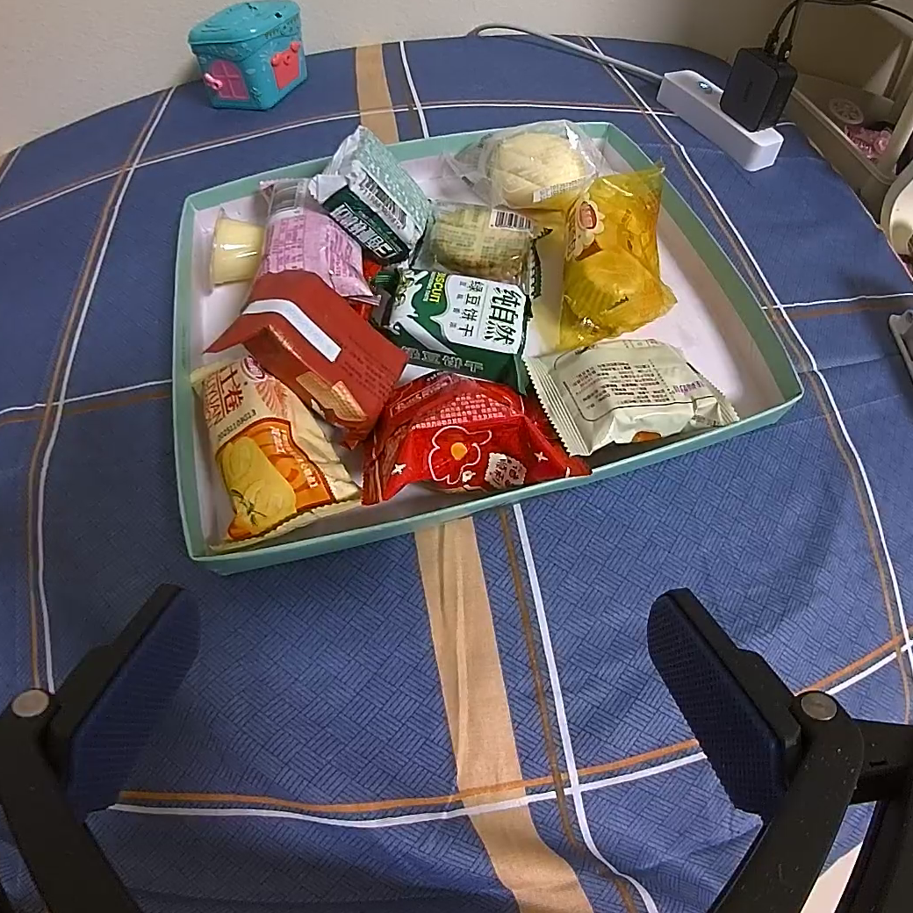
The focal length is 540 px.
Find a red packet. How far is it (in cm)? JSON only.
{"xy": [295, 325], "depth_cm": 20.4}
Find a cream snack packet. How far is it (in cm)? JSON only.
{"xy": [280, 471], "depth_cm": 19.6}
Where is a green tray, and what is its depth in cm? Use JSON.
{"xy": [744, 325], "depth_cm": 25.3}
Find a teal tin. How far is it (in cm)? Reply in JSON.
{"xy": [246, 47], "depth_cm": 33.1}
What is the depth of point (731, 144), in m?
0.345
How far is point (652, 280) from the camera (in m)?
0.242
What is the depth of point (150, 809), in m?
0.168
